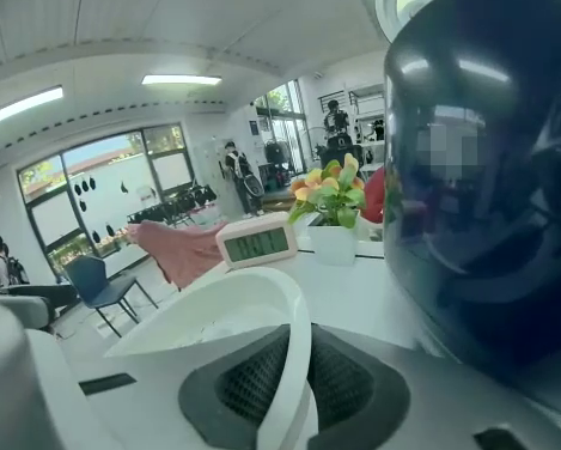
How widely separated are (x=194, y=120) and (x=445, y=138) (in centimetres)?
465.4

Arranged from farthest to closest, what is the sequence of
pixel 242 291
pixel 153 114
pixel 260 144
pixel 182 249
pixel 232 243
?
1. pixel 260 144
2. pixel 153 114
3. pixel 182 249
4. pixel 232 243
5. pixel 242 291

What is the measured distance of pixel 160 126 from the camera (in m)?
3.238

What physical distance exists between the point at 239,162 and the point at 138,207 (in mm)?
2230

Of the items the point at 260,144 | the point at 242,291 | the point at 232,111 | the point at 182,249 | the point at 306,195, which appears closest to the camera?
the point at 242,291

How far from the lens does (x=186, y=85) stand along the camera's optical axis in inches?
105.61

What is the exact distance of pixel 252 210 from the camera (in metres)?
4.049

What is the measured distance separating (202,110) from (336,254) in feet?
15.442

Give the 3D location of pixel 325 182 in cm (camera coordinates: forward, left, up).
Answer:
(23.0, -5.9, 5.7)

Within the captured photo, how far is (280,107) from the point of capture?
5020 millimetres

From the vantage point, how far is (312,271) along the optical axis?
26.6 centimetres

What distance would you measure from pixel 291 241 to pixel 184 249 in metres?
1.174

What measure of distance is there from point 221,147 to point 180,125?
104.6cm

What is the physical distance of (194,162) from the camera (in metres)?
3.731

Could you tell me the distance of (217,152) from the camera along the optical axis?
12.540 feet

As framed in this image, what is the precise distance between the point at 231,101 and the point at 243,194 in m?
2.367

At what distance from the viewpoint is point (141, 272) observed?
2674 millimetres

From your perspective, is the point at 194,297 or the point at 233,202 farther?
the point at 233,202

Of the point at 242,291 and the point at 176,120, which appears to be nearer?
the point at 242,291

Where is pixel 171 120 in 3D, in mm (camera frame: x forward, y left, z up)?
(3266, 2305, 2179)

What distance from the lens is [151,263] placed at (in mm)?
2897

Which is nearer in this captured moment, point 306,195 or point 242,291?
point 242,291

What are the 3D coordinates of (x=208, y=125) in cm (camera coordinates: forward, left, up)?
(381.3, 168.5, 229.5)
